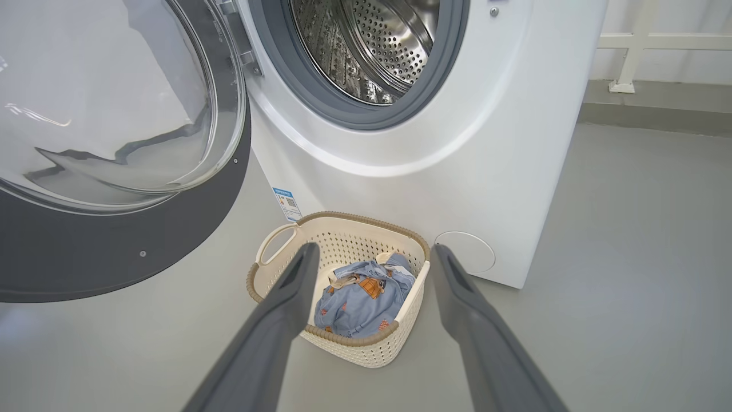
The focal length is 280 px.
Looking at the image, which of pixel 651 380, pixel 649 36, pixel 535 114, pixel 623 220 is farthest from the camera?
pixel 649 36

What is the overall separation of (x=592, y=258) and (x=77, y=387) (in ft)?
3.335

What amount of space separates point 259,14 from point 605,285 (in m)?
0.713

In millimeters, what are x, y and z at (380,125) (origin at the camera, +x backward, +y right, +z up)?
(-437, 23, 119)

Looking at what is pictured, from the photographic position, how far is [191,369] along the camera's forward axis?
19.56 inches

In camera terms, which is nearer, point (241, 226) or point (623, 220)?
point (623, 220)

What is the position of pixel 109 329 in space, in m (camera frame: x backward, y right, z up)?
(-0.604, -0.567, -0.283)

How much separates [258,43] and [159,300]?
60.2 cm

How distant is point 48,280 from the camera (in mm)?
256

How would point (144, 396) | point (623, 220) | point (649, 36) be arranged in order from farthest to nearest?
point (649, 36) → point (623, 220) → point (144, 396)

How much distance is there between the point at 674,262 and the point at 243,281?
0.846 metres

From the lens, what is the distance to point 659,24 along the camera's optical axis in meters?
0.722

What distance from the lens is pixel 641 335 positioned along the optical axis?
1.315 feet

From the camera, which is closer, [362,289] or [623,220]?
[362,289]

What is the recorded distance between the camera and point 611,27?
2.514ft

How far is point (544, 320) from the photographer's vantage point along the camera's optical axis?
446 mm

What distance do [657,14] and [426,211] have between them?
2.933 ft

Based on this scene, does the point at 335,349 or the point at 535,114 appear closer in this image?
the point at 535,114

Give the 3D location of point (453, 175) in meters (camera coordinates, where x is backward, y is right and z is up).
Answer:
(-0.402, 0.126, 0.039)

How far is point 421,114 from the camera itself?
391 millimetres

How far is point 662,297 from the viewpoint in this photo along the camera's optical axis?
437mm

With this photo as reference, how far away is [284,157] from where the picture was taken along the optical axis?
0.582 metres

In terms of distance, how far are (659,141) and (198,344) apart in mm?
1263
